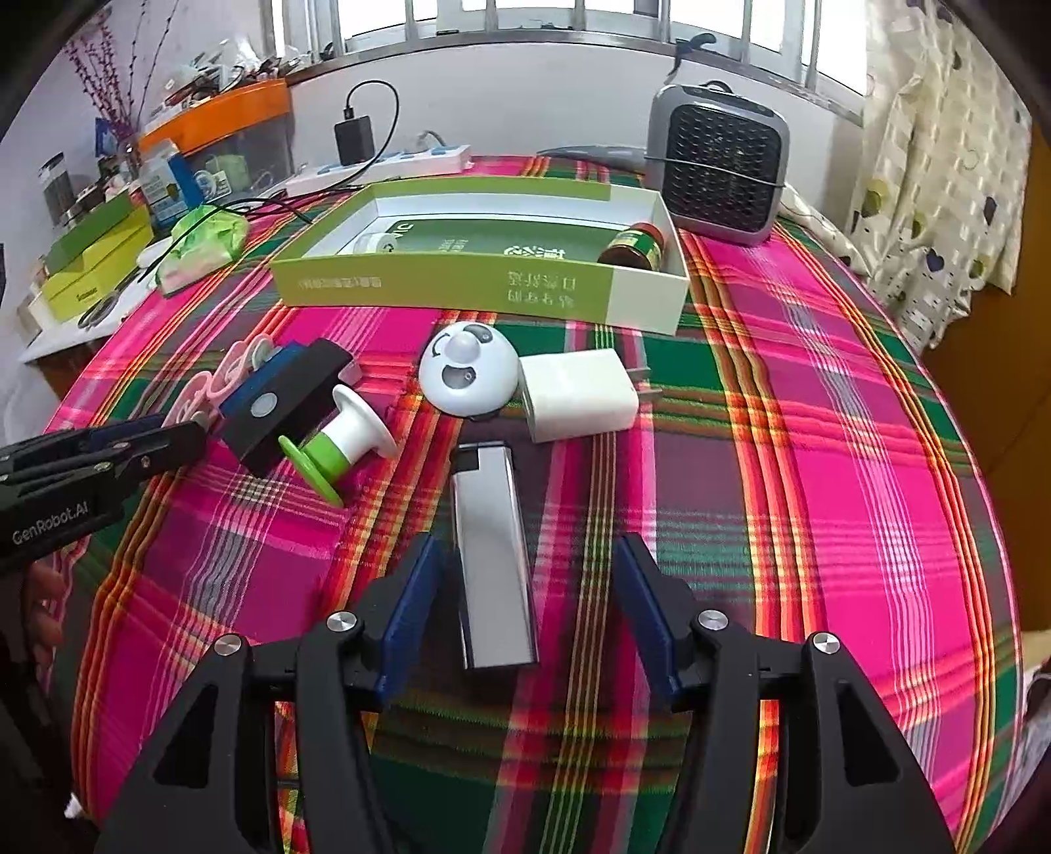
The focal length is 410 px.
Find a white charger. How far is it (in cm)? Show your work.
Location: (579, 395)
Opposite edges: (523, 401), (634, 385)
Span in the image = sqrt((634 - 523)^2 + (401 - 385)^2) = 112 px
Real span: about 4.2 cm
Depth = focal length * real span / span in the image = 410 * 4.2 / 112 = 15.4 cm
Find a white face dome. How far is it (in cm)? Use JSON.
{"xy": [467, 378], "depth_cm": 15.2}
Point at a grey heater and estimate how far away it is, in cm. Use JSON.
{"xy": [720, 165], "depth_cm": 22.9}
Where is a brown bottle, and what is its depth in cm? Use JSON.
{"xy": [639, 247], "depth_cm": 19.2}
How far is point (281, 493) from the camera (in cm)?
13.7
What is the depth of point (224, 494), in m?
0.136
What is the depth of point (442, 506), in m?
0.136
